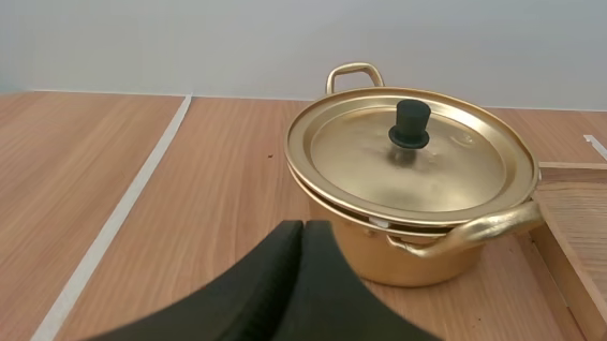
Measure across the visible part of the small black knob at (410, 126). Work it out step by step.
Actual size ≈ 3.2 cm
Edge pixels: (407, 148), (414, 100)
Size in the image = √((414 − 407)² + (148 − 100)²) = 49 px
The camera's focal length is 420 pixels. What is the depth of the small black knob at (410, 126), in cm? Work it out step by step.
Distance from the camera = focal length × actual size / size in the image = 420 × 3.2 / 49 = 27.4 cm
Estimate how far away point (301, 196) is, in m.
0.349
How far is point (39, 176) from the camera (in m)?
0.353
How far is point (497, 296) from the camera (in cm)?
27.3
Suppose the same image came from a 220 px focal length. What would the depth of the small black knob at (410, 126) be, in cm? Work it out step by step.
Distance from the camera = focal length × actual size / size in the image = 220 × 3.2 / 49 = 14.4 cm
